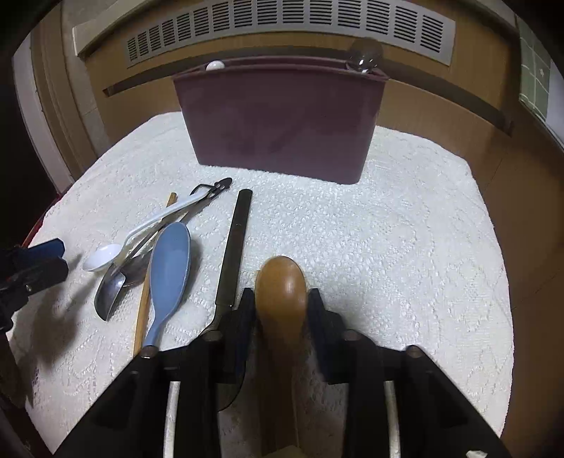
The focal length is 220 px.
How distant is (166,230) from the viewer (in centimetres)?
13.9

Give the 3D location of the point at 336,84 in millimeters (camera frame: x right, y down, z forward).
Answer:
(39, -108, 120)

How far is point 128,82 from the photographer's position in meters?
0.307

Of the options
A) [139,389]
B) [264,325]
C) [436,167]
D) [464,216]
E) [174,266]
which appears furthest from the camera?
[436,167]

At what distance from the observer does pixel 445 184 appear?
19.4 cm

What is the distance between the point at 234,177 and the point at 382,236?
144mm

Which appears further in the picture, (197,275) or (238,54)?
(238,54)

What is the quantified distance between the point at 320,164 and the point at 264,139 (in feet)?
0.179

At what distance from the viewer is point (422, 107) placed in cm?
21.8

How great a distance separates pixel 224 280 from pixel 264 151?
0.397 ft

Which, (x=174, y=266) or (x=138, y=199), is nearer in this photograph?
(x=174, y=266)

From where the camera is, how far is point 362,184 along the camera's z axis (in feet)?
0.630

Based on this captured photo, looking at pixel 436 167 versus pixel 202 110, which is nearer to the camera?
pixel 202 110

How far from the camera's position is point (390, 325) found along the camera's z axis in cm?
11.4

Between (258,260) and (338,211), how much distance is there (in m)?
0.075

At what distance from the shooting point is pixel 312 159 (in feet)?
0.591

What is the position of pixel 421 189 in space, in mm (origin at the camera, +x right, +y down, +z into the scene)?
(147, -53, 189)

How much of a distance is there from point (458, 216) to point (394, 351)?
176 mm

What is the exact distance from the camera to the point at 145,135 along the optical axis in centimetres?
29.3

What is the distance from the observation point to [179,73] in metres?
0.150

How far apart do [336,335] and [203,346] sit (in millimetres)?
53

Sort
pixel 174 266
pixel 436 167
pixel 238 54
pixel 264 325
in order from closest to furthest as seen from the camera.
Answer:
pixel 264 325
pixel 174 266
pixel 436 167
pixel 238 54

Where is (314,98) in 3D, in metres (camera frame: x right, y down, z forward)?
(0.025, -0.103, 0.134)
